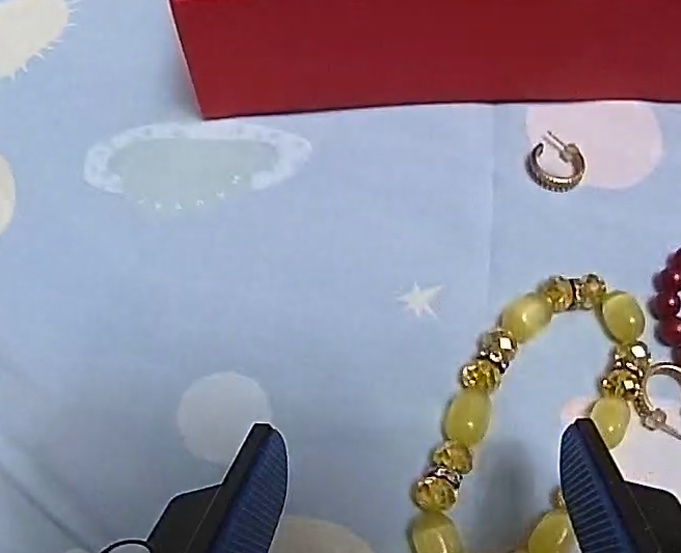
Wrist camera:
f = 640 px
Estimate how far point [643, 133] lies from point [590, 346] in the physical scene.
0.082 meters
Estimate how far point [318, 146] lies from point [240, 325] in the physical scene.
0.062 meters
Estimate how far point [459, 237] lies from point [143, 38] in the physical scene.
0.145 meters
